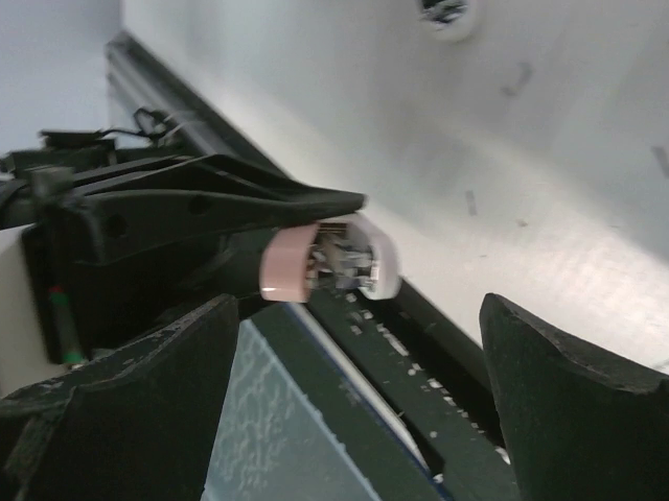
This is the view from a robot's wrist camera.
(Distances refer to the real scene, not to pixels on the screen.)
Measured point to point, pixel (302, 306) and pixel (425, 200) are 0.16 m apart.
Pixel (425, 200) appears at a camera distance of 0.24 m.
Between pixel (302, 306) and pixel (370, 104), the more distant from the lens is pixel (302, 306).
